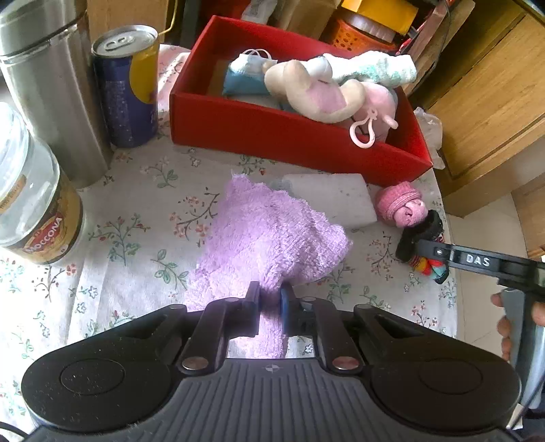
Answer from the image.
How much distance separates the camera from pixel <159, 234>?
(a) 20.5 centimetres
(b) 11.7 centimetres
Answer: a
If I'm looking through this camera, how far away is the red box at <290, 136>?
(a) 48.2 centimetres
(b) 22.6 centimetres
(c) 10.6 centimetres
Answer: b
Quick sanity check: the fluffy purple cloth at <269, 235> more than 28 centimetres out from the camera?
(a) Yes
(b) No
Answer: b
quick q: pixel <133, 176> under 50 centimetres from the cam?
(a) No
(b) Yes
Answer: b
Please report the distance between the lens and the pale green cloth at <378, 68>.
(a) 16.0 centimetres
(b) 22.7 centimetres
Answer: b
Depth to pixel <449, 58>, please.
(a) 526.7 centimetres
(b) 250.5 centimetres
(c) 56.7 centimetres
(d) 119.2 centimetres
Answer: c
